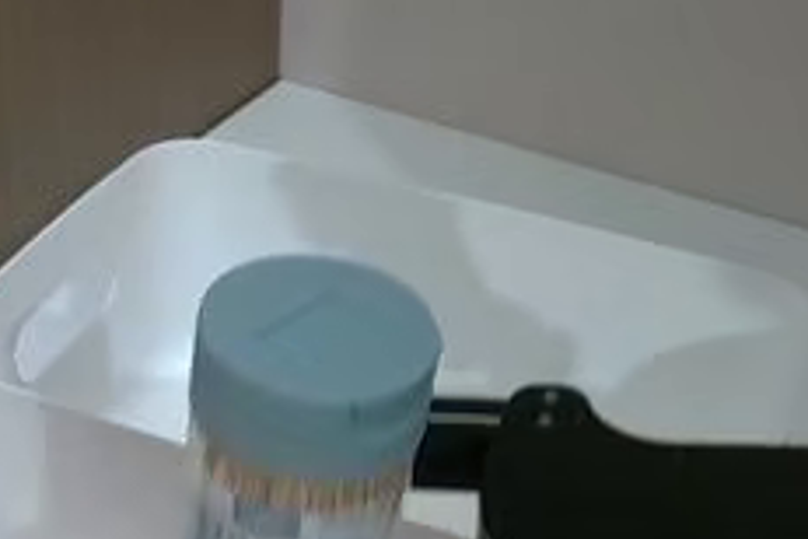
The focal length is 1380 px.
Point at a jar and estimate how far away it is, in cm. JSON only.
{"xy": [320, 351], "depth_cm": 27.5}
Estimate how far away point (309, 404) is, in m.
0.263
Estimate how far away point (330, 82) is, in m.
0.917
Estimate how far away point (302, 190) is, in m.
0.619
